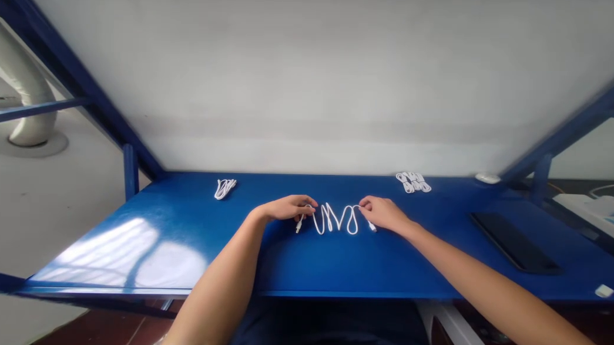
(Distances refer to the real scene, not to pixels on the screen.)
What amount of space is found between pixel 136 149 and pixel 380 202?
2.253 feet

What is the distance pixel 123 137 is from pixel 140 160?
9.4 cm

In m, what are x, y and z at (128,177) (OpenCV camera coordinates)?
(-0.524, 0.017, 0.559)

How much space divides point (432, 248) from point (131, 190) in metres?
0.777

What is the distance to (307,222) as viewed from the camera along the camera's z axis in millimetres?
433

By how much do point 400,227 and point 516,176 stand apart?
0.583 metres

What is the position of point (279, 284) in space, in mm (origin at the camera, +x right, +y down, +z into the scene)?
(-48, 265, 344)

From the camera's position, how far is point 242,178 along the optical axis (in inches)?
24.09

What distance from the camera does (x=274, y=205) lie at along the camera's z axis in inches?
14.95

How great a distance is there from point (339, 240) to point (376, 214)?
0.360 feet

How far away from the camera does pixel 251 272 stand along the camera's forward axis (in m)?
0.314

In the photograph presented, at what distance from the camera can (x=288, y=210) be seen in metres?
0.378

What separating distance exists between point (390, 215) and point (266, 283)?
291 millimetres

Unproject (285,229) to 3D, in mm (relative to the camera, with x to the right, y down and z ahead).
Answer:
(-48, 167, 422)

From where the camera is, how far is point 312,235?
41.3 cm

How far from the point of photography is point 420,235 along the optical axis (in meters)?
0.358

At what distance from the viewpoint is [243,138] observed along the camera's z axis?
533mm

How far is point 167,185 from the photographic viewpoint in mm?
589
